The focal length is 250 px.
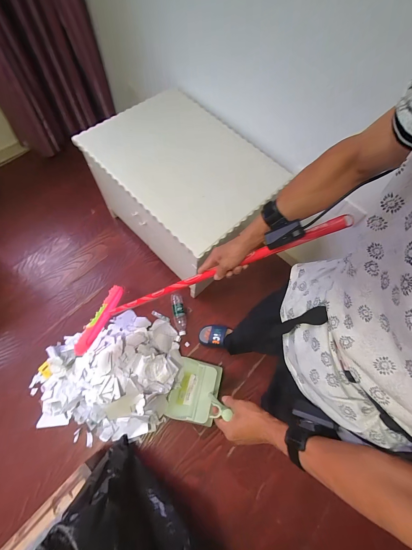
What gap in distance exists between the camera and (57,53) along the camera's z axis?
134.8 cm

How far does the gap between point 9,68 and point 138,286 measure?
126.7 centimetres

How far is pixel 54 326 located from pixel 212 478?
1076mm

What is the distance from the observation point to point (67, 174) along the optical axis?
174.7 cm

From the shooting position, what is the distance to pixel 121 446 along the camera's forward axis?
106.8cm

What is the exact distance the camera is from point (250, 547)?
3.300 feet

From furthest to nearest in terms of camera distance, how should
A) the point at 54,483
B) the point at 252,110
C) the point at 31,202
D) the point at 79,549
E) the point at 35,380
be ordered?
the point at 31,202
the point at 35,380
the point at 54,483
the point at 252,110
the point at 79,549

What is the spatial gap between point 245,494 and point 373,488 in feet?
3.505

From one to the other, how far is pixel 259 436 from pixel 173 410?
85.3cm

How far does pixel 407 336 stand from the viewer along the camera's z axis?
0.737ft

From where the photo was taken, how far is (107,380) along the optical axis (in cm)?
109.4

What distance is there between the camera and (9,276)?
55.51 inches

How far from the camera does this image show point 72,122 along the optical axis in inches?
65.74

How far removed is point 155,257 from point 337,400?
1310mm

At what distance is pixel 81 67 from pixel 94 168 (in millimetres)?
784

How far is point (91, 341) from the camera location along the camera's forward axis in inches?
39.80

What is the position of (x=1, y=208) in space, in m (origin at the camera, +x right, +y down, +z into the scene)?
(-1.412, -0.461, 1.689)

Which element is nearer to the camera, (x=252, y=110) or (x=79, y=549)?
(x=79, y=549)

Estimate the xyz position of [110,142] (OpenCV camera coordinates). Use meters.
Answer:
(-0.467, -0.647, 1.195)

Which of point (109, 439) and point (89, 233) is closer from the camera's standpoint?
point (109, 439)

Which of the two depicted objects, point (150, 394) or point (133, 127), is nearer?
point (150, 394)

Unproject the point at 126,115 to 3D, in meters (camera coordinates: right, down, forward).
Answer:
(-0.391, -0.789, 1.212)

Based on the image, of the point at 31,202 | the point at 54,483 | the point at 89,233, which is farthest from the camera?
the point at 31,202
